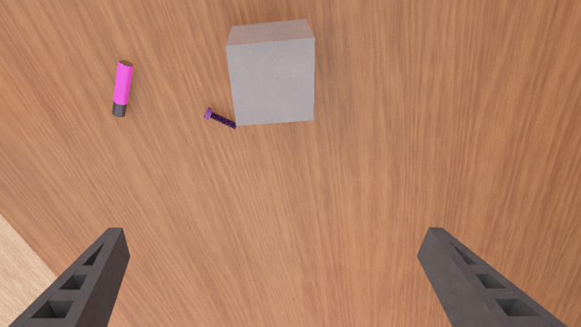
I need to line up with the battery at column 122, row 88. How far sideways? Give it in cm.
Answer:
Estimate: 10.3 cm left.
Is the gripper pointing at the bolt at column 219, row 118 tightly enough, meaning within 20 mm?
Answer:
no
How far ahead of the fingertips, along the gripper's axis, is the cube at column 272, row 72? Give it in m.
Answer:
0.134 m forward.
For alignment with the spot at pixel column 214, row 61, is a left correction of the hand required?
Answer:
yes
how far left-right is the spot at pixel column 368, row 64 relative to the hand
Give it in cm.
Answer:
Estimate: 8.3 cm right.
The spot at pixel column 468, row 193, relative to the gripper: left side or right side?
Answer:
Easy: right.
